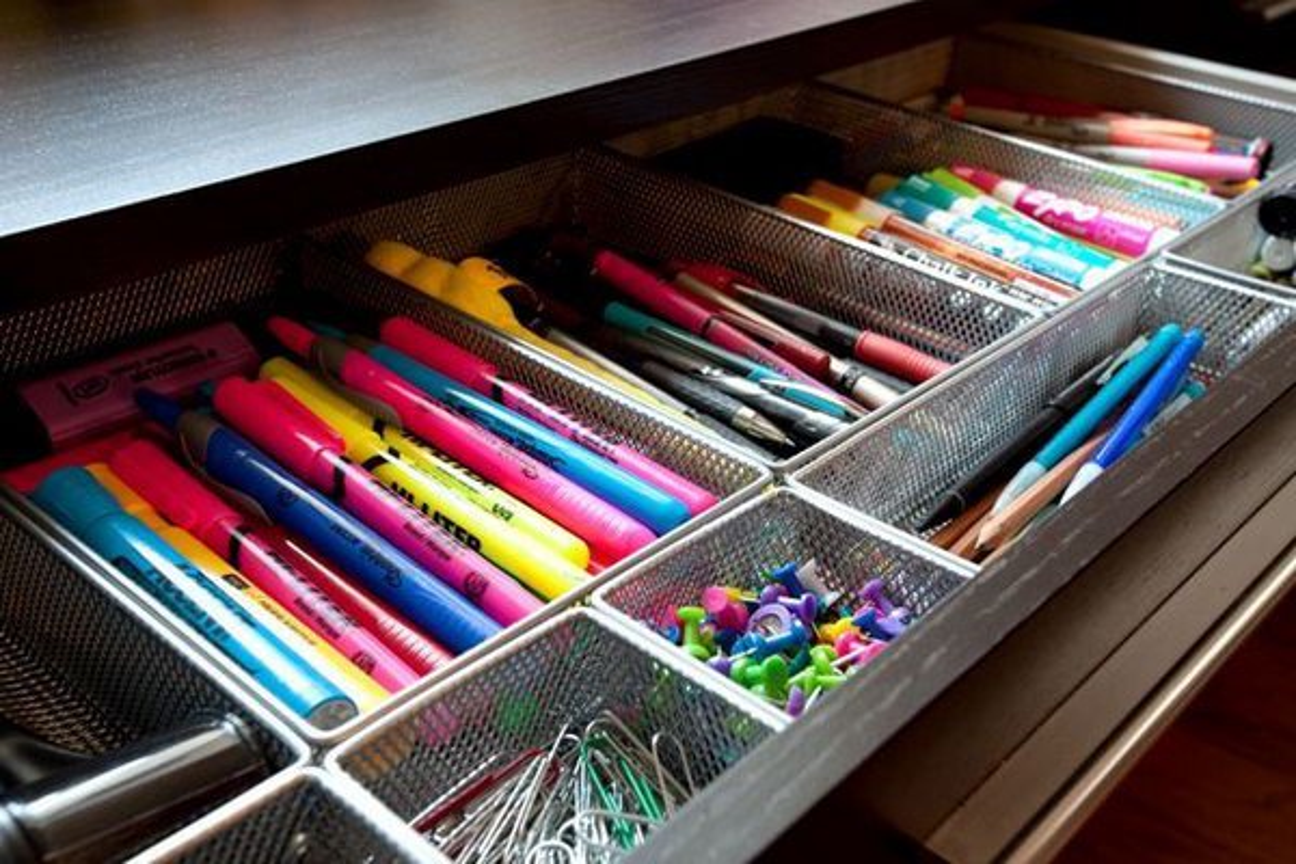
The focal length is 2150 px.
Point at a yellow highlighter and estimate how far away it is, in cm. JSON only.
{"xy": [426, 489], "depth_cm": 61.0}
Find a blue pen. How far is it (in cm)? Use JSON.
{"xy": [536, 441], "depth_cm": 63.2}
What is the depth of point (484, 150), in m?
0.629
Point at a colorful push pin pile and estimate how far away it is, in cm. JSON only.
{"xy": [789, 633], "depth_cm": 58.2}
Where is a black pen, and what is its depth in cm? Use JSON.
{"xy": [1016, 446], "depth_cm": 67.7}
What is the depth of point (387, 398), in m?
0.643
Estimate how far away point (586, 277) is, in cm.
76.0
